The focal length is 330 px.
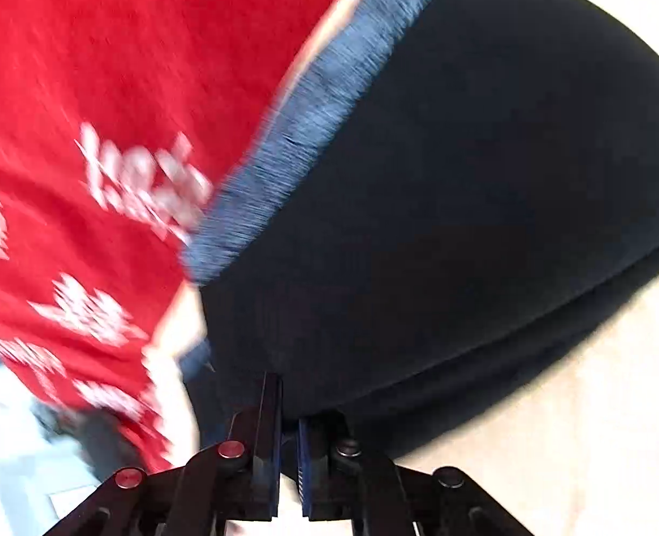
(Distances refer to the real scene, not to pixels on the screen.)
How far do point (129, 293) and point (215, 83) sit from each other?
359 millimetres

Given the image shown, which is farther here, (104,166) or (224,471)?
(104,166)

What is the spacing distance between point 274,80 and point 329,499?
258mm

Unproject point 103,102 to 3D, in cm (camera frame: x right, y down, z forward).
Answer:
(-16.3, -13.2, 18.5)

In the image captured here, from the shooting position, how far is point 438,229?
4.80 inches

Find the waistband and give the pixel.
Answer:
[321, 110]

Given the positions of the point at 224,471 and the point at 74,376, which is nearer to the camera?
the point at 224,471

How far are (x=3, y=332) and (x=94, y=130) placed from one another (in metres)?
0.637

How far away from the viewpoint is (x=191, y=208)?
30.0 cm

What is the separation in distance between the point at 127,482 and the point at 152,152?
0.258m

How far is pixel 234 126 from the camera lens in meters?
0.248

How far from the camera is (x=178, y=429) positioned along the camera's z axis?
578mm

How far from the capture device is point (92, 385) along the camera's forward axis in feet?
2.977

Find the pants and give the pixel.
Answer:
[483,202]

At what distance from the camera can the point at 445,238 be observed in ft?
0.395

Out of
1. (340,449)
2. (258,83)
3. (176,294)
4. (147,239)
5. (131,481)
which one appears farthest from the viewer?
(176,294)

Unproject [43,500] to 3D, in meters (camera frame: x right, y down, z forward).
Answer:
(-2.673, 2.188, 1.663)

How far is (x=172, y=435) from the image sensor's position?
619 millimetres

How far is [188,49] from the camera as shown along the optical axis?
0.178 meters
